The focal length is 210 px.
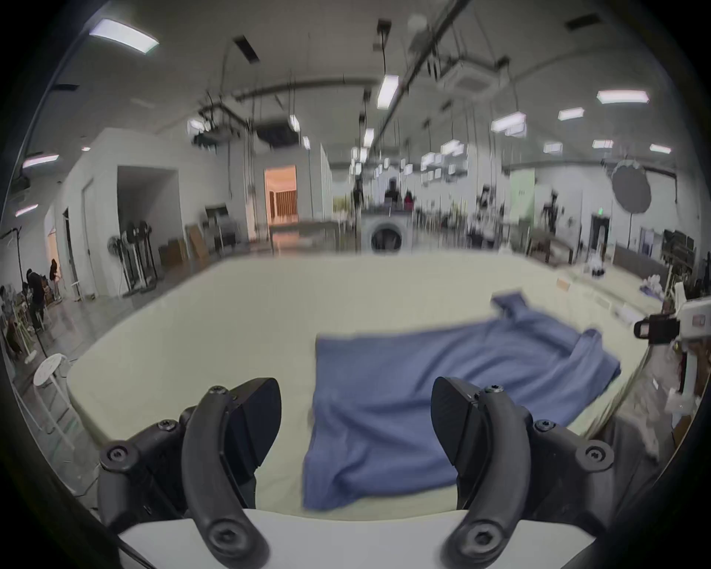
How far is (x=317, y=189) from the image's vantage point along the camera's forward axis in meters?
6.55

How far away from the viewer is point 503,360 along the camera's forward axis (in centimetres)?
33.2

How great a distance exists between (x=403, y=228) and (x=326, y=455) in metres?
2.30

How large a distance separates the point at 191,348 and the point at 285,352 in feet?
0.77

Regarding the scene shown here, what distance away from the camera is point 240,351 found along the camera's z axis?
1.256ft

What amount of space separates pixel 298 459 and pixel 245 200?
7141mm

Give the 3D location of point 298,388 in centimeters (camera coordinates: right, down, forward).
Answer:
(-9.4, 17.0, 30.8)

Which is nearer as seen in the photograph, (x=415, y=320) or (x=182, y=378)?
(x=182, y=378)

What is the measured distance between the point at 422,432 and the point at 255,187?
7.74m

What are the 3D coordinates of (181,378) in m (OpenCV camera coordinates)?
(-0.333, 0.178, 0.281)

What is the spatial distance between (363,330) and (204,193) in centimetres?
653.2

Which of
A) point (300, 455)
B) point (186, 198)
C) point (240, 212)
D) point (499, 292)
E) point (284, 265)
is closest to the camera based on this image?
point (300, 455)

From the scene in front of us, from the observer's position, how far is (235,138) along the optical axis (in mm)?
4729

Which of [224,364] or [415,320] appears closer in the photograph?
[224,364]

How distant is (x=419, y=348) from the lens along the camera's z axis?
39.5 cm

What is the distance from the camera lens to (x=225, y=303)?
594 mm

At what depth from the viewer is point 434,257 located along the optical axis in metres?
1.13

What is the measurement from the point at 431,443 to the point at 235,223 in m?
7.13

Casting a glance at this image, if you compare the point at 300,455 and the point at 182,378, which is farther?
the point at 182,378

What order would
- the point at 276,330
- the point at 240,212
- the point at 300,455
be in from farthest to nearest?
1. the point at 240,212
2. the point at 276,330
3. the point at 300,455

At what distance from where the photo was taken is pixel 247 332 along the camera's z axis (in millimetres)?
453

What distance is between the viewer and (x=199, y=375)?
300mm

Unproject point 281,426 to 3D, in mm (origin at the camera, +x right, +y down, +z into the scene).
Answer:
(-104, 197, 236)
